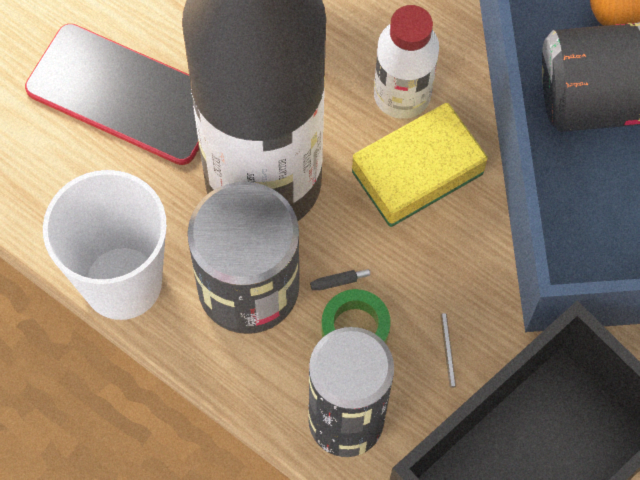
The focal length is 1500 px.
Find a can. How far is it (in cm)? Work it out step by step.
Location: (245, 256)
Edge pixels: (191, 258), (298, 258)
Size in the image = 298 − 191 = 107 px
True size ≈ 7.1 cm
Depth = focal length × true size / size in the image = 1500 × 7.1 / 107 = 99.5 cm
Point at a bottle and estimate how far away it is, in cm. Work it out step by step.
Location: (406, 63)
Edge pixels: (377, 58), (436, 65)
Size in the image = √((436 − 377)² + (65 − 58)²) = 59 px
True size ≈ 4.3 cm
Depth = focal length × true size / size in the image = 1500 × 4.3 / 59 = 109.3 cm
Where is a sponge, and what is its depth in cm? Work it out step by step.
Location: (419, 164)
Edge pixels: (367, 193), (471, 134)
Size in the image = √((471 − 367)² + (193 − 134)²) = 120 px
True size ≈ 8.8 cm
Depth = focal length × true size / size in the image = 1500 × 8.8 / 120 = 110.0 cm
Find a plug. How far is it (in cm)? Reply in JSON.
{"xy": [338, 279], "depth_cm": 109.2}
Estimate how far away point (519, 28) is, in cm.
117.8
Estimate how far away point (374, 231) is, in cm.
111.6
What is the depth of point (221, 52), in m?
0.89
